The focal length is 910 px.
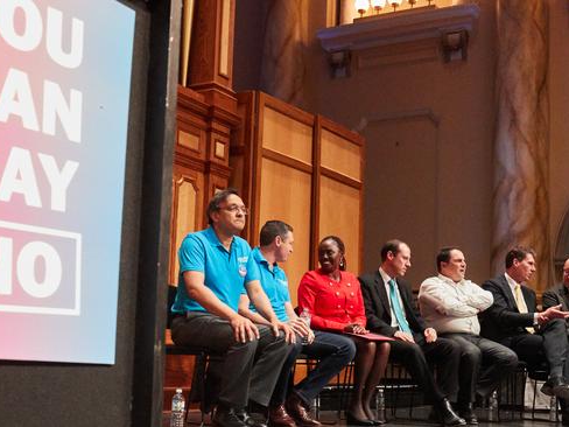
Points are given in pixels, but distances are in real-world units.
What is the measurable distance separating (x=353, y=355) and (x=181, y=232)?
6.53 ft

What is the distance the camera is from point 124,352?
1.45 m

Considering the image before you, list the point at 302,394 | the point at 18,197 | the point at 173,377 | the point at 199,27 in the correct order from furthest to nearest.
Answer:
the point at 199,27
the point at 173,377
the point at 302,394
the point at 18,197

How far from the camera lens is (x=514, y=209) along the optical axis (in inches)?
333

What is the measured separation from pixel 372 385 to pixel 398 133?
5010mm

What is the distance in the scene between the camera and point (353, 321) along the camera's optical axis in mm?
5142

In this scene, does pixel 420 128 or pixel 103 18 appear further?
pixel 420 128

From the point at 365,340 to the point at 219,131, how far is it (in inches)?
94.7

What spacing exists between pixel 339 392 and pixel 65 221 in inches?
173

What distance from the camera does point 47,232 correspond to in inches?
51.5

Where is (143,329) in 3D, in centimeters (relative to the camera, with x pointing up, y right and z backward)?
(-19, -22, -146)

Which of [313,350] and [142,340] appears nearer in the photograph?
[142,340]

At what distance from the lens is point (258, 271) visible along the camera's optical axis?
4435 millimetres

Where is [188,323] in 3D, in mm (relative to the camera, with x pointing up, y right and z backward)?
(-486, -424, -4022)

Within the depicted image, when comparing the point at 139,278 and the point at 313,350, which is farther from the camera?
the point at 313,350

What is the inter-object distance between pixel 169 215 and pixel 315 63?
871 cm

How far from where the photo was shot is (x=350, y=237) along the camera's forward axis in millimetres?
8004

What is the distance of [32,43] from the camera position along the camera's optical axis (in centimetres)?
133

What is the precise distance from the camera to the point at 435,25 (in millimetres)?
9279

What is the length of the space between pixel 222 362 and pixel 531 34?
5612 mm

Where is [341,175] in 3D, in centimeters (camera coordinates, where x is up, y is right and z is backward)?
(33, 49, -790)

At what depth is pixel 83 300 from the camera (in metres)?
1.37

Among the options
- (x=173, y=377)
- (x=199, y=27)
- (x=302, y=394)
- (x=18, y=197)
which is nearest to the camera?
(x=18, y=197)
